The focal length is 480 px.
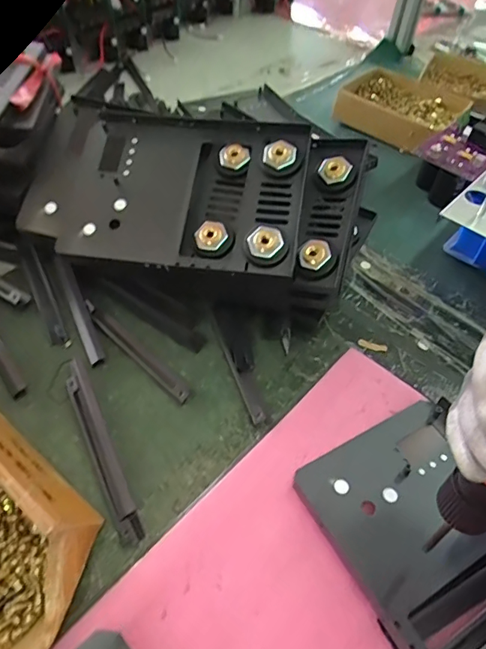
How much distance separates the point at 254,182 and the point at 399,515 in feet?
0.986

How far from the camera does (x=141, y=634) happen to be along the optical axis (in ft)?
0.976

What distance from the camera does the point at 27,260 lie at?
19.95 inches

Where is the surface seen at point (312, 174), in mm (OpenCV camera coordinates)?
(65, -138, 442)

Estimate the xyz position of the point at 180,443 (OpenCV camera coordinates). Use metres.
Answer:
(-0.051, 0.096, 0.388)

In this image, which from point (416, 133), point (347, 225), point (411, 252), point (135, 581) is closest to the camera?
point (135, 581)

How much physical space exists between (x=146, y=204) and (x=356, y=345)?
0.240 m

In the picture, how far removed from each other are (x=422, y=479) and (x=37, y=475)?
0.281 meters

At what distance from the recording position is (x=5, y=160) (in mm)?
453

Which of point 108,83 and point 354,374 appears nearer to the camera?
point 354,374

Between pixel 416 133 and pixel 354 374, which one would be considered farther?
pixel 416 133

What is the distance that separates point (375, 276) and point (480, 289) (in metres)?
0.111

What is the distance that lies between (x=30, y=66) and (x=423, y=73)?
2.165ft

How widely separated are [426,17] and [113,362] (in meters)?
1.261

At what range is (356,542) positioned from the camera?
33.3 centimetres

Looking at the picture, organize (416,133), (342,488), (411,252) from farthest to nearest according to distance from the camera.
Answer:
1. (416,133)
2. (411,252)
3. (342,488)

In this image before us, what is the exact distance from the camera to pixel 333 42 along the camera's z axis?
1.000 metres

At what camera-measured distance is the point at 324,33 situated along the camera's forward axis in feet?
3.349

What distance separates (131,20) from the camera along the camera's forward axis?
0.843m

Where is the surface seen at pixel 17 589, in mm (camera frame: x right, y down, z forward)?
(-140, 164, 297)

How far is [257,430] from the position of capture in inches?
15.68

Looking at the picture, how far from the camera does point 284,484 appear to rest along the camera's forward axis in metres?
0.366

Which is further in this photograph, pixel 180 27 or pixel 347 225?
pixel 180 27
